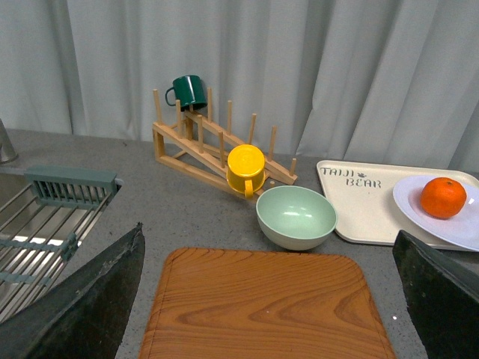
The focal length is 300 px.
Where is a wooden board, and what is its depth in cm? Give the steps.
Position in the image: (245, 304)
Opposite edges: (153, 303), (374, 303)
Size in the image = 374 − 153 = 221 px
Physical size ≈ 30.3 cm
Depth = focal length × physical size ÷ size in the image = 300 × 30.3 ÷ 221 = 41.1 cm
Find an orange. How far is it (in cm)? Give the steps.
Position in the image: (443, 194)
Opposite edges: (433, 216), (452, 179)
Size in the image = √((452 − 433)² + (216 − 179)²) = 42 px
Physical size ≈ 7.8 cm
Depth = focal length × physical size ÷ size in the image = 300 × 7.8 ÷ 42 = 55.7 cm
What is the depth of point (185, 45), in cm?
66.6
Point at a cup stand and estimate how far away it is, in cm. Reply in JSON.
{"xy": [182, 138], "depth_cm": 65.5}
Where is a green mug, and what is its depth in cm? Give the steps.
Position in the image: (187, 86)
Opposite edges: (179, 77), (188, 108)
Size in the image = √((188 − 179)² + (108 − 77)²) = 32 px
Physical size ≈ 7.1 cm
Depth = focal length × physical size ÷ size in the image = 300 × 7.1 ÷ 32 = 66.6 cm
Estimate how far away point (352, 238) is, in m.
0.520
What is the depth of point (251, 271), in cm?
44.4
